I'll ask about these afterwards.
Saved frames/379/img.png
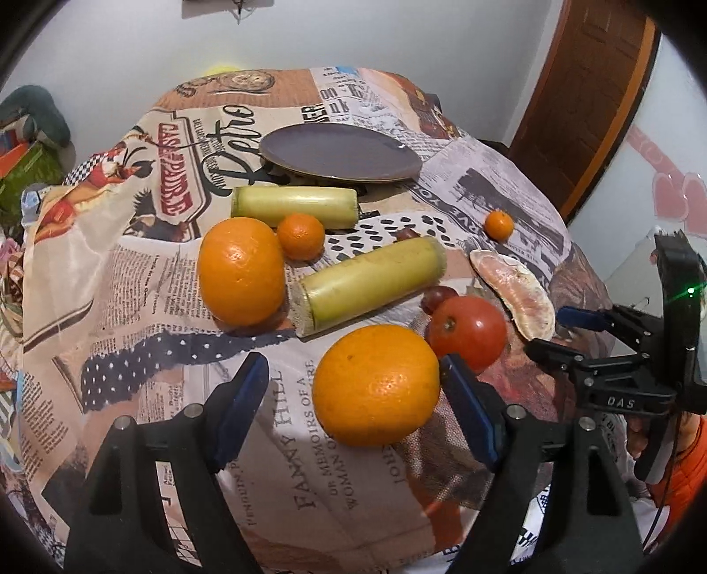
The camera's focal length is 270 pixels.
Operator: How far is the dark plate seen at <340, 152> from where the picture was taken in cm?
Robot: Approx. 31.7 cm
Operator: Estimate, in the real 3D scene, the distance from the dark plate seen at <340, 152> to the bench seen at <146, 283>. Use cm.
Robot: Approx. 26.8 cm
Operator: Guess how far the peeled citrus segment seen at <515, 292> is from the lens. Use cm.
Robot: Approx. 19.9 cm
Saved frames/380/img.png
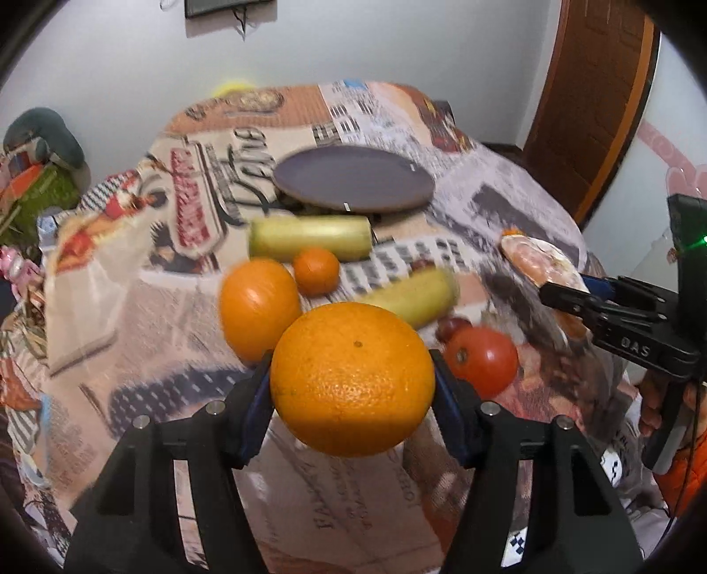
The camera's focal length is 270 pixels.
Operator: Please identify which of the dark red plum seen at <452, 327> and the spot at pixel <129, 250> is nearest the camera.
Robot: The dark red plum seen at <452, 327>
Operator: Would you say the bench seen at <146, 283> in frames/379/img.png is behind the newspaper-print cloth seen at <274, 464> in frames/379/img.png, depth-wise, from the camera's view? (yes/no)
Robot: Yes
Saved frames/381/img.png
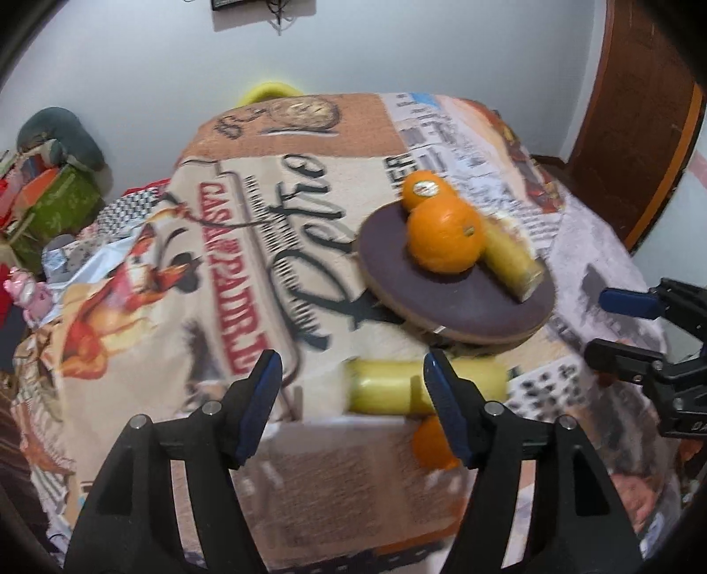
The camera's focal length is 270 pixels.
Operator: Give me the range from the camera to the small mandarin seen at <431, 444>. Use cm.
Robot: Approx. 13.0 cm
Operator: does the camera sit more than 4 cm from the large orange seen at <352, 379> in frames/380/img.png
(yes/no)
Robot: Yes
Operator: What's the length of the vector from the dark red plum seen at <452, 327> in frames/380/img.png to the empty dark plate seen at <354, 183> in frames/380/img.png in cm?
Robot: Approx. 21.3 cm
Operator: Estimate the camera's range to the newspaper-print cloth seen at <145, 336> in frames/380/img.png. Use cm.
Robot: Approx. 16.5 cm
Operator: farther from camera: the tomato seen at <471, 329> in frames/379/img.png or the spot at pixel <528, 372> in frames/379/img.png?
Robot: The spot at pixel <528, 372> in frames/379/img.png
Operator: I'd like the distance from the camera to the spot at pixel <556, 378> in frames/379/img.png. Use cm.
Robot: Approx. 15.4 cm
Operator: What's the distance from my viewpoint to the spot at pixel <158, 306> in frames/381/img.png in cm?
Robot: Approx. 18.5 cm
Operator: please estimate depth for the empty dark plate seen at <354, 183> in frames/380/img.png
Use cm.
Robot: Approx. 31.3 cm
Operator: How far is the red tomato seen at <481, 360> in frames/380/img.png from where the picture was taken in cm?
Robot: Approx. 14.0 cm
